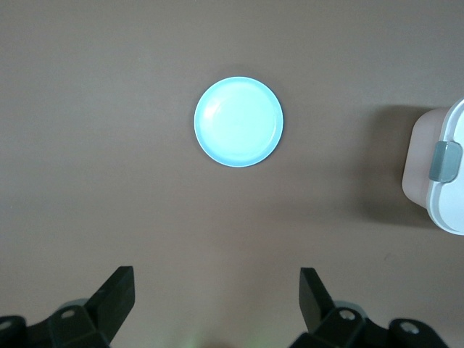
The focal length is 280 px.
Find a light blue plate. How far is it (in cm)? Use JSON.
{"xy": [239, 117], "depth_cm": 59.5}
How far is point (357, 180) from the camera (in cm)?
61.3
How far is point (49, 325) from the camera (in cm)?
9.9
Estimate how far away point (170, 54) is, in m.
0.587
